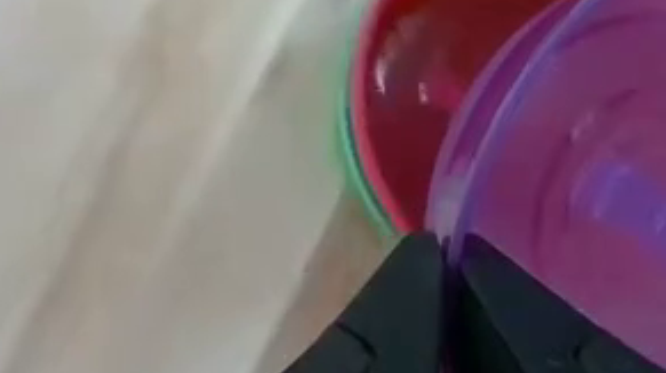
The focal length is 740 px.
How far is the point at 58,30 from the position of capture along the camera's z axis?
9.82 inches

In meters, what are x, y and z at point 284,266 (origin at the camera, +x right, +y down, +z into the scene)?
(-0.016, 0.027, 0.262)

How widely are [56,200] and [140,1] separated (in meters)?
0.072

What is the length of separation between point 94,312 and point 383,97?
11.8 cm

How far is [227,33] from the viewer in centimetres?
26.1

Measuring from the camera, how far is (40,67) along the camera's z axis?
0.248 metres

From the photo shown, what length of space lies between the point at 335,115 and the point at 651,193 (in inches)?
5.87

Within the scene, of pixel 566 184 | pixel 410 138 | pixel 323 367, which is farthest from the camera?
pixel 410 138

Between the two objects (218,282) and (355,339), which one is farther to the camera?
(218,282)

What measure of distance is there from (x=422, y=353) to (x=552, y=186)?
0.070 meters

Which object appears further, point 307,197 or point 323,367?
point 307,197

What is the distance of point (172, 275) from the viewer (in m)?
0.254

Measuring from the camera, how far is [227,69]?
261 millimetres

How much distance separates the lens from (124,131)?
253 mm

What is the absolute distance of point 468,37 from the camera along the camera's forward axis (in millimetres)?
258

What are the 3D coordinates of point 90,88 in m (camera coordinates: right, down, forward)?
(-0.080, -0.033, 0.251)

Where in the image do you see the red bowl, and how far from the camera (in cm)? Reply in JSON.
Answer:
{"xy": [472, 44], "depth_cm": 25.8}

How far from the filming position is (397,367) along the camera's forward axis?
6.7cm
